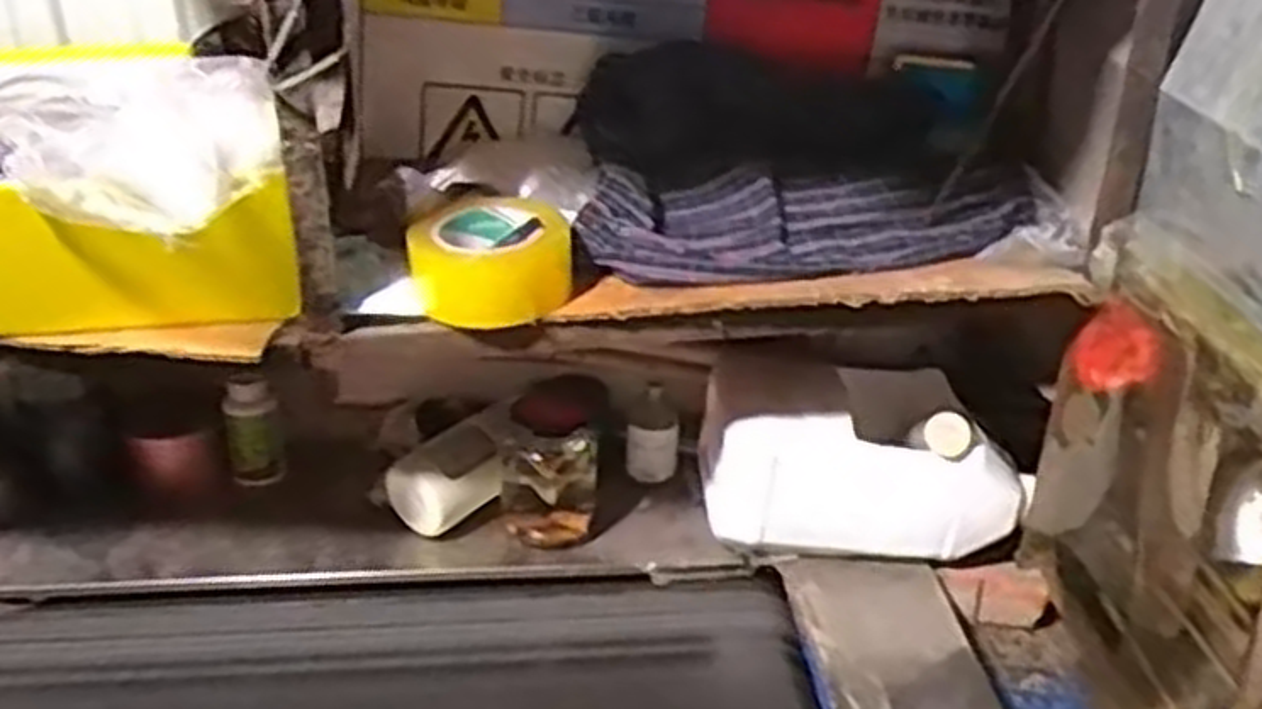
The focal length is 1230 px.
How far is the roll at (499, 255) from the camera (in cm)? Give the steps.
Opposite edges: (408, 262), (573, 262)
Actual span ≈ 12.6 cm
Span in the image = 573 - 408 = 165 px
Distance from the camera = focal length * actual span / span in the image = 1230 * 12.6 / 165 = 93.9 cm
